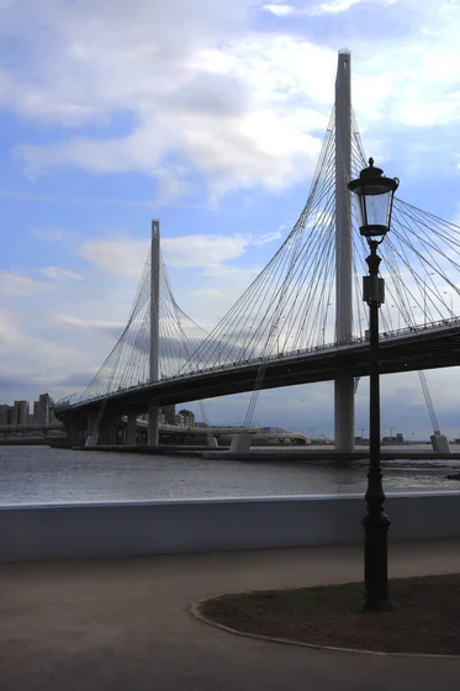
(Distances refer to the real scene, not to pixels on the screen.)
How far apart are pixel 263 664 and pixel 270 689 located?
0.38 metres

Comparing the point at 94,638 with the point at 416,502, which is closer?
the point at 94,638

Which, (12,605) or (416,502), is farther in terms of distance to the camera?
(416,502)

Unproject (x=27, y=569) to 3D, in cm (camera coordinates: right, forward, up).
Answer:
(-181, 683, -200)

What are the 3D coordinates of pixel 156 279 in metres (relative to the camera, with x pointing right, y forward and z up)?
(-7.22, 74.52, 6.44)

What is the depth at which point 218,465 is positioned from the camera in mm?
51893

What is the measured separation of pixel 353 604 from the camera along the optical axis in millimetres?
5559

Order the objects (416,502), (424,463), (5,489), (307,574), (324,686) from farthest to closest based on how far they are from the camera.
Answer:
1. (424,463)
2. (5,489)
3. (416,502)
4. (307,574)
5. (324,686)

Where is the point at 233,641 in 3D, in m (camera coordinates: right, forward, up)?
(0.02, 4.70, -1.82)

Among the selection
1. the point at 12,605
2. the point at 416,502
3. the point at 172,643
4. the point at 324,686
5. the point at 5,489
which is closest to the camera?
the point at 324,686

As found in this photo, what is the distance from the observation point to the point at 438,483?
37356 millimetres

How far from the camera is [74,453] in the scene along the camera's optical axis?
255 ft

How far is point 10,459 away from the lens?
67.1 m

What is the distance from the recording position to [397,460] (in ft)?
214

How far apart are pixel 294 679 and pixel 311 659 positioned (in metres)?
0.35

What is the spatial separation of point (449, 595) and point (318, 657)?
1.87 meters

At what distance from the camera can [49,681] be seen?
3.94 metres

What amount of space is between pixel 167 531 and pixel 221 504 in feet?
2.06

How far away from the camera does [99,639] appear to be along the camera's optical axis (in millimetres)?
4709

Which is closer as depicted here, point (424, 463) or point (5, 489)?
point (5, 489)

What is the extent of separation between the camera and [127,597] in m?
5.82

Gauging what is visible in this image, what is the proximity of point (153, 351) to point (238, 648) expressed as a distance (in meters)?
66.8

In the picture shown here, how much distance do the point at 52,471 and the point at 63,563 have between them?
39.4 meters
